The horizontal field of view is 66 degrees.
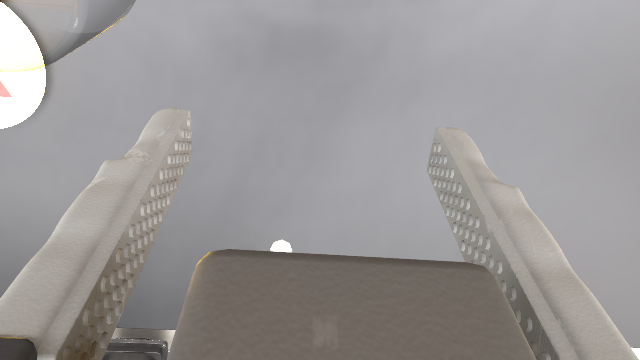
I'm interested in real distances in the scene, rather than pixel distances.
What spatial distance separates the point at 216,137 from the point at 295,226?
102 millimetres

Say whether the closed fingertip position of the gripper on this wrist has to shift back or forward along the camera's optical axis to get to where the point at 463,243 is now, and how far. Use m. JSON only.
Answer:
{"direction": "back", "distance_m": 0.036}

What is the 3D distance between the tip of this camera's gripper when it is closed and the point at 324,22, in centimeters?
20.0

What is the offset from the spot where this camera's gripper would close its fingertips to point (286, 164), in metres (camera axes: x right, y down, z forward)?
(-0.024, 0.001, 0.227)

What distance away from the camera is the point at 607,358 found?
83 millimetres

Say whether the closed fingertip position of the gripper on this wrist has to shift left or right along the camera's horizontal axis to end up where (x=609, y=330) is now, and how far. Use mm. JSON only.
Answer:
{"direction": "right", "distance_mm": 55}

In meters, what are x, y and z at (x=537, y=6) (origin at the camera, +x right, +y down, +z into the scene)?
(0.150, -0.120, 0.342)

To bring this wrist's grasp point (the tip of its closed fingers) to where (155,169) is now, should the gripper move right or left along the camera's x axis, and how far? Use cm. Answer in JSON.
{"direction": "left", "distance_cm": 3.9}

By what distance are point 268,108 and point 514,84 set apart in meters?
0.184

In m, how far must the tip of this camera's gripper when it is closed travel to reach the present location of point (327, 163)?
0.228

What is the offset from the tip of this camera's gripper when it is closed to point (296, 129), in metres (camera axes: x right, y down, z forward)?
(-0.016, -0.025, 0.213)

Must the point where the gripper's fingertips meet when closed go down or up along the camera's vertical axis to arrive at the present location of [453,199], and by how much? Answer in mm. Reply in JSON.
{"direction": "down", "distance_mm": 19}

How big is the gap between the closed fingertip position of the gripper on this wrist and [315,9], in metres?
0.200

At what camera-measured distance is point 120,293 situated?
0.101 m

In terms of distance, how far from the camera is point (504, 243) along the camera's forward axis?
0.365 ft

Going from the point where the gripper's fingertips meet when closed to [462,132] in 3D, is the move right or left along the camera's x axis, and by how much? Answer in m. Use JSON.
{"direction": "right", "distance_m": 0.049}

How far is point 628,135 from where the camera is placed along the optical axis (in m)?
0.392

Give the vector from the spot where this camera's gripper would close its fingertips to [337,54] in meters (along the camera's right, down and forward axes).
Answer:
(0.015, -0.076, 0.186)

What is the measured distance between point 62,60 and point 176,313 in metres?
0.245

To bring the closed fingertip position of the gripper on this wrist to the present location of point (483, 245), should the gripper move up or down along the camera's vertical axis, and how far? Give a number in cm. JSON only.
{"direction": "down", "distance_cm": 2.9}
